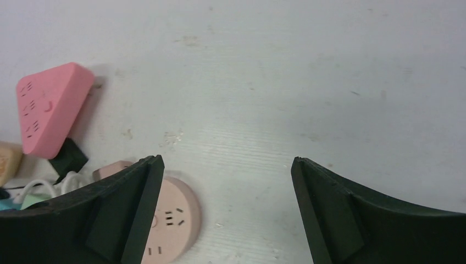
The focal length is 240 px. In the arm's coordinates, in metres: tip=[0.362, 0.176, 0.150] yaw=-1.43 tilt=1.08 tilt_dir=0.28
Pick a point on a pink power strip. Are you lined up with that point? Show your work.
Pink power strip: pixel (52, 90)
Spot straight below the gripper: (257, 169)
Error right in the image ≈ -0.272 m
Error up in the image ≈ 0.106 m
Image right, in the arm's axes = (cos(yaw), sin(yaw)) = (cos(-1.43), sin(-1.43)) = (0.140, -0.990)
Image up, in the arm's axes = (-sin(yaw), cos(yaw)) = (0.990, 0.140)
Move = error right × image right + error up × image up = -0.272 × (0.140, -0.990) + 0.106 × (0.990, 0.140) = (0.067, 0.284) m
Target = tip + move = (0.362, 0.176) + (0.067, 0.284) = (0.429, 0.460) m
Distance to move = √(0.067² + 0.284²) = 0.292 m
Lined up (within 0.02 m)? 0.292 ≥ 0.02, so no
